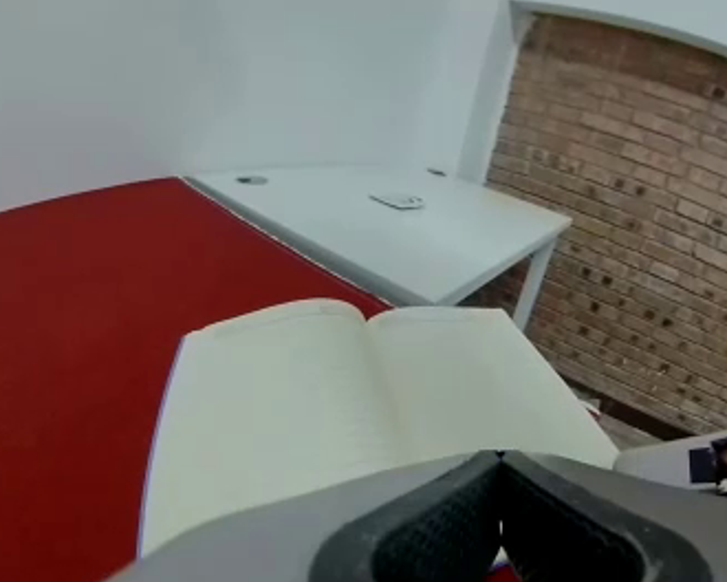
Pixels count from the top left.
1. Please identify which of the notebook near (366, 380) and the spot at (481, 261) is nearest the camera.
Going with the notebook near (366, 380).
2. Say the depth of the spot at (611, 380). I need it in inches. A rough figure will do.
That's 42 in.
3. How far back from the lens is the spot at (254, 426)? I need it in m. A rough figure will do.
Depth: 0.19 m.
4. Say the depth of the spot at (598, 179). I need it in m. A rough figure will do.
The depth is 0.92 m.
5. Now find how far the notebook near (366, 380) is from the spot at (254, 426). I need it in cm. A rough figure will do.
It's about 8 cm.
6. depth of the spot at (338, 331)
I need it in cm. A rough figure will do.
Depth: 26 cm.
